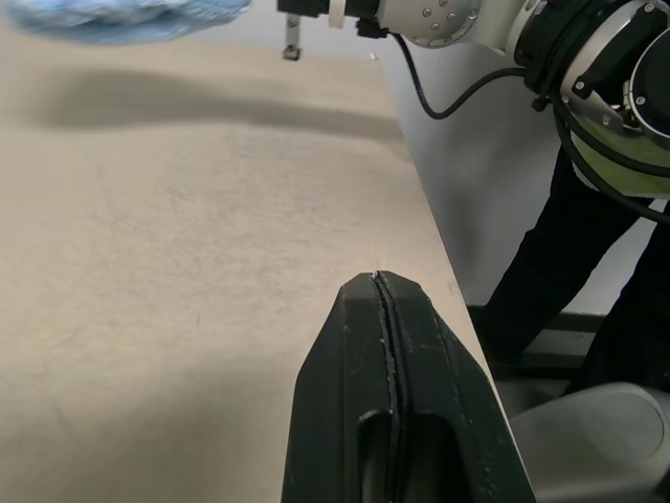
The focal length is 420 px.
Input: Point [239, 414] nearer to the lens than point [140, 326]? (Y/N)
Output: Y
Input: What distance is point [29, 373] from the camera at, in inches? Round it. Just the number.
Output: 6
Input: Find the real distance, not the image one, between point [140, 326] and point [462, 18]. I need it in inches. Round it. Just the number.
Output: 10
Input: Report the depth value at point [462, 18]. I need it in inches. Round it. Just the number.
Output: 11
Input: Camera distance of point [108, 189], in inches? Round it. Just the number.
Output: 10
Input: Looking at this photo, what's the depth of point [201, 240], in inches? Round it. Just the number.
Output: 9
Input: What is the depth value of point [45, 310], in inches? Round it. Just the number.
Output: 7
